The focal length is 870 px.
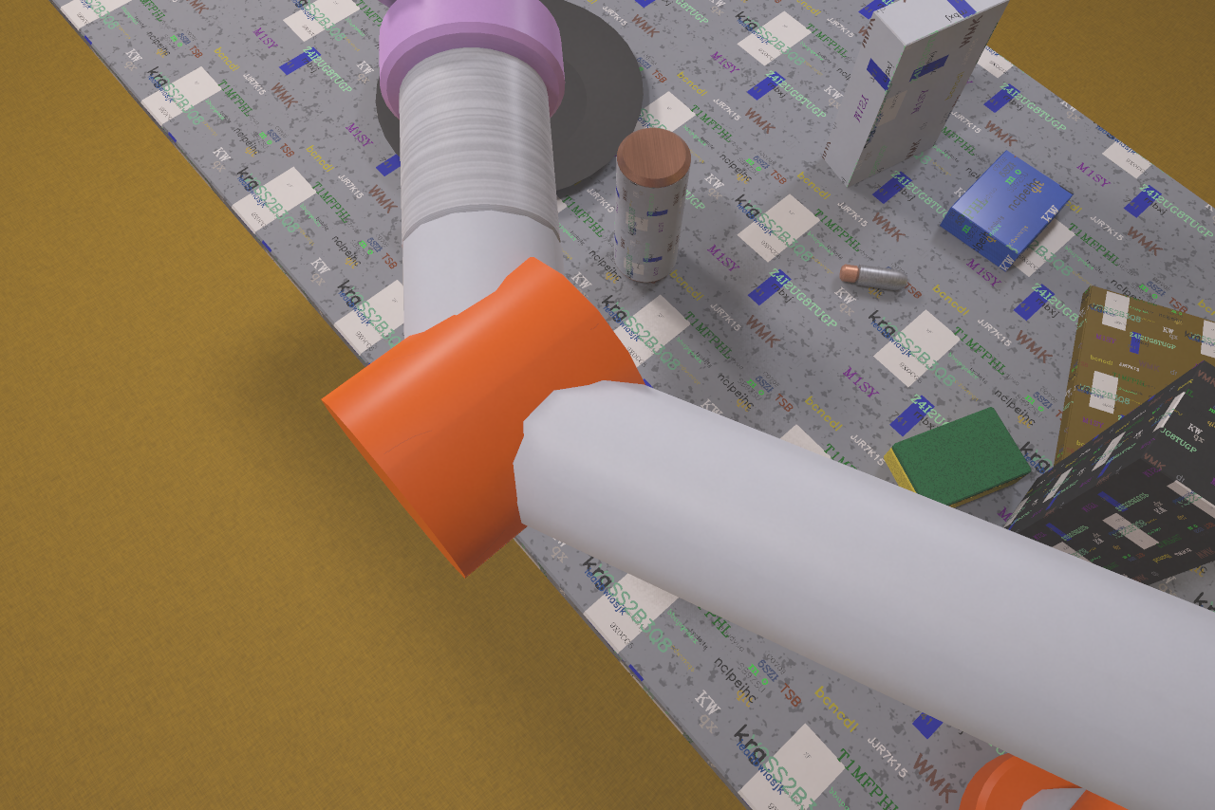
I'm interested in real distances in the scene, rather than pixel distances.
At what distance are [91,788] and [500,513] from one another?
117.3 cm

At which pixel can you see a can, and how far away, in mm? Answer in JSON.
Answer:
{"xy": [649, 202], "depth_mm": 629}

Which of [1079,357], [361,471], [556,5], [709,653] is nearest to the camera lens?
[709,653]

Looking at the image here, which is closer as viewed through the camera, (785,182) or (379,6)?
(785,182)

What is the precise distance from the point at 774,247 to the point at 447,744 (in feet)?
2.691

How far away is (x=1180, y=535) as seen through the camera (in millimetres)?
481

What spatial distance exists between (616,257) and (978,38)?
1.061 feet

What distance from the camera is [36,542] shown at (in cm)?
129.1

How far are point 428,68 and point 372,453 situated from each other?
16.6 centimetres

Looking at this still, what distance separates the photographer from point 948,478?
0.636 m

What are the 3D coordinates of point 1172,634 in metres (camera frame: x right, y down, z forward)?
(0.159, 0.064, 0.245)

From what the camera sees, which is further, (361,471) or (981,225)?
(361,471)

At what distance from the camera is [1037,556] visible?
0.263 metres

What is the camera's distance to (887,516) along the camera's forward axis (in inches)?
10.61

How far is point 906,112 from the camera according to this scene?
0.711 meters

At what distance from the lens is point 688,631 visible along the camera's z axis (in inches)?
24.31

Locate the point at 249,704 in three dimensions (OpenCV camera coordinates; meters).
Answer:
(-0.493, 0.412, 1.202)

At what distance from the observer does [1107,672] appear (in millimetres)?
241
